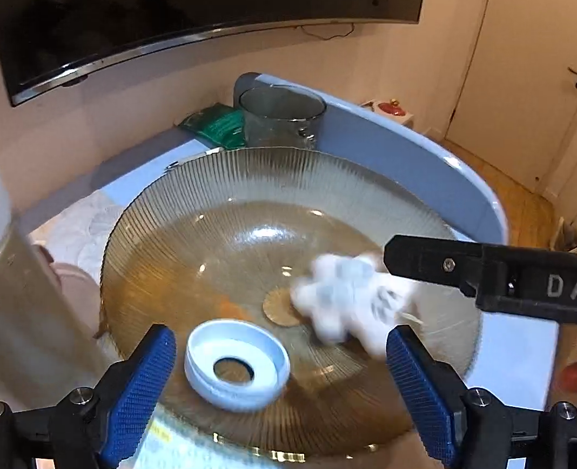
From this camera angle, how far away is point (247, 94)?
17.00 inches

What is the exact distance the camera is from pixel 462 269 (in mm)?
114

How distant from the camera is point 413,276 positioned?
0.138 meters

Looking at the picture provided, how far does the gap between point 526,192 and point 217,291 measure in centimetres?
245.8

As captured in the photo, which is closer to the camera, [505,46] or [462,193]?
[462,193]

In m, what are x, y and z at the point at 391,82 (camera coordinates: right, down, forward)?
(0.368, -0.537, 1.049)

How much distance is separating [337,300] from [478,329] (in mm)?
106

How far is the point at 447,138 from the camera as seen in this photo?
220.5 centimetres

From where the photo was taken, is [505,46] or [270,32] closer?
[270,32]

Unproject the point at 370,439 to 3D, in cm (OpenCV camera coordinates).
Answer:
(4.6, 11.2, 15.3)

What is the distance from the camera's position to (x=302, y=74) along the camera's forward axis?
65.3 centimetres

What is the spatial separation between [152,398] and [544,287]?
0.123 m

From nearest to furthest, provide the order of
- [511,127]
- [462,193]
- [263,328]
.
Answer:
[263,328] < [462,193] < [511,127]

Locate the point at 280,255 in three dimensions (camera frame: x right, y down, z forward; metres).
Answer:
(-0.008, 0.019, 0.301)

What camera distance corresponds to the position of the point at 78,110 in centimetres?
31.8

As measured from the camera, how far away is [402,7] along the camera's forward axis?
0.620 m

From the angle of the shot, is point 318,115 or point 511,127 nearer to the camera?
point 318,115

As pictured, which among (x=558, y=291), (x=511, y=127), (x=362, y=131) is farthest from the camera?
(x=511, y=127)

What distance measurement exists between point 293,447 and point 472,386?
175 mm

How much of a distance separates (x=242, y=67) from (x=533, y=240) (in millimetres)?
1882

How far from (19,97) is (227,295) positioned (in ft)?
0.788

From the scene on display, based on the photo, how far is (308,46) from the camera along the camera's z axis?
0.607 m

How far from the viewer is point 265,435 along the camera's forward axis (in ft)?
0.539
